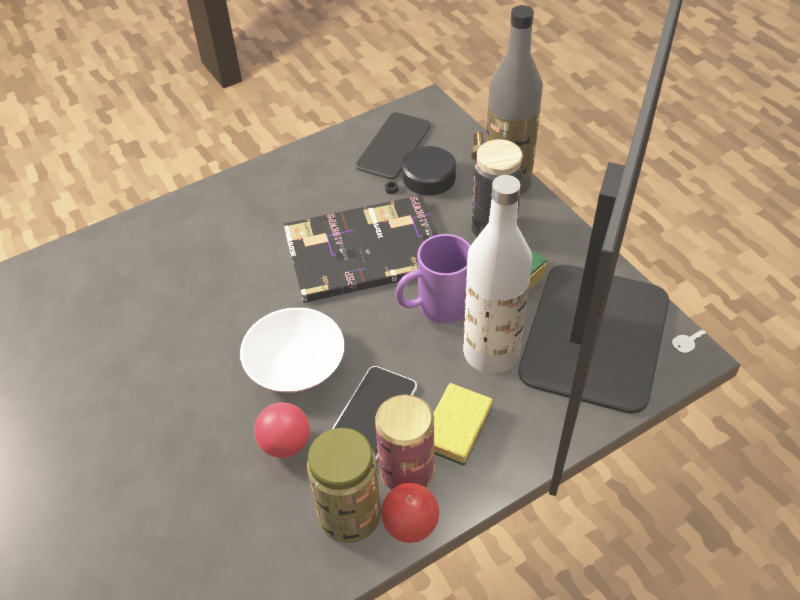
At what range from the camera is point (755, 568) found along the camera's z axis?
5.987 feet

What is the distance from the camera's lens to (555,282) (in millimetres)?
1238

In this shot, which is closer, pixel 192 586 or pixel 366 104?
pixel 192 586

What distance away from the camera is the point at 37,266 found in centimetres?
130.0

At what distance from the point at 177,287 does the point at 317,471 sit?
0.470 metres

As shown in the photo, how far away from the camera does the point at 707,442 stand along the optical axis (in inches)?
79.46

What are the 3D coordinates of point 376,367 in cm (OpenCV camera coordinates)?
(-3.1, 8.9, 115.5)

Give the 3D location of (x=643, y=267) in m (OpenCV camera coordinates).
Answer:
(0.658, -0.088, 2.366)

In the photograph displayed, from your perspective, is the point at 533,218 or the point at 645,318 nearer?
the point at 645,318

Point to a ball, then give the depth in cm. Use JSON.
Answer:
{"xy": [282, 430], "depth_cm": 103.5}

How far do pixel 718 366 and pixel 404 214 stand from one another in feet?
1.629

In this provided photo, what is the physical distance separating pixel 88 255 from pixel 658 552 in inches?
51.05

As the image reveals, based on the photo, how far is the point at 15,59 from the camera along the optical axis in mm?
3067

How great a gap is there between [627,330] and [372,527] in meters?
0.441

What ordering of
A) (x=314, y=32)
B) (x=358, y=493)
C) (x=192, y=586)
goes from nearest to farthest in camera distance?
1. (x=358, y=493)
2. (x=192, y=586)
3. (x=314, y=32)

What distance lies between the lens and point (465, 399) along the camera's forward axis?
110.0 centimetres

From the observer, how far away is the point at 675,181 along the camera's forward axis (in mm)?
2577

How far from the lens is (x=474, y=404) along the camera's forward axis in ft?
3.592

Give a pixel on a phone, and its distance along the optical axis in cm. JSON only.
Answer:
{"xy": [392, 145], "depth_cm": 143.9}
